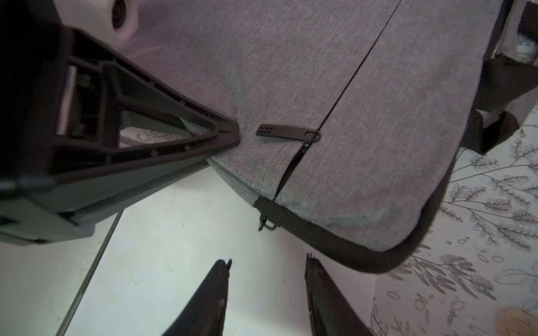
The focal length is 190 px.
The larger dark grey bag at pixel (x=361, y=72) is the goal: which vertical direction on screen gets the small zip slider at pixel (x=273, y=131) there?
=> Up.
Taking the larger dark grey bag at pixel (x=361, y=72) as the fixed target, in which direction, right or left, must the small zip slider travel within the frame?
=> Right.
